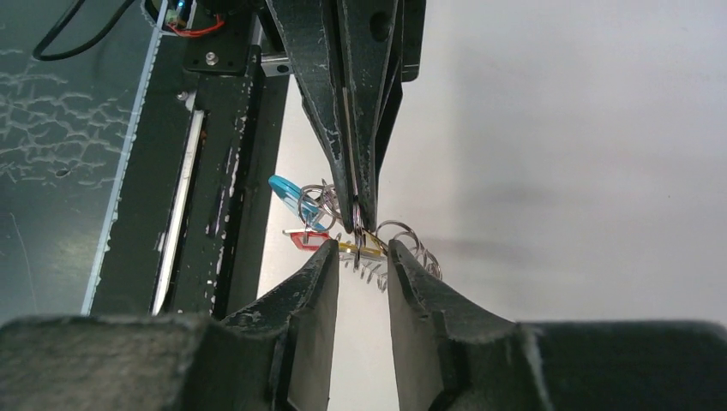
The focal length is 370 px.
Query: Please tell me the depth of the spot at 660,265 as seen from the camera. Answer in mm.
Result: About 359 millimeters from the camera.
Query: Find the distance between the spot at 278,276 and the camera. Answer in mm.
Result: 363 millimeters, roughly.
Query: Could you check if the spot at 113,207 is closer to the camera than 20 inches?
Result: Yes.
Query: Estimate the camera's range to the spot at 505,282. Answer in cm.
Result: Looks like 35.8 centimeters.
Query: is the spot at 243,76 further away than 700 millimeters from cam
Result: No.
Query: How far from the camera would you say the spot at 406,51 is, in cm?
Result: It's 17.3 centimeters away.
